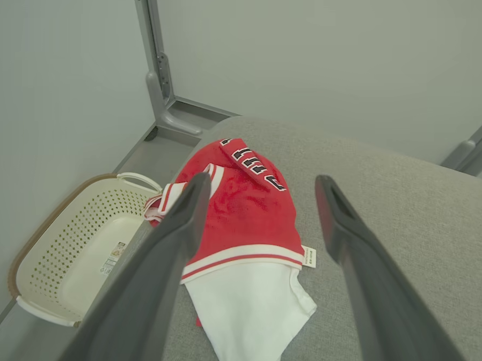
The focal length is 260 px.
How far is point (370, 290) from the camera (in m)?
0.063
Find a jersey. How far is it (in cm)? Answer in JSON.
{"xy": [245, 240], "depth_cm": 28.1}
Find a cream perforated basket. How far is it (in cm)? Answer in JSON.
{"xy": [72, 251], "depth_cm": 60.9}
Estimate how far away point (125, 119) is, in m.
0.702
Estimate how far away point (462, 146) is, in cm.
74.6
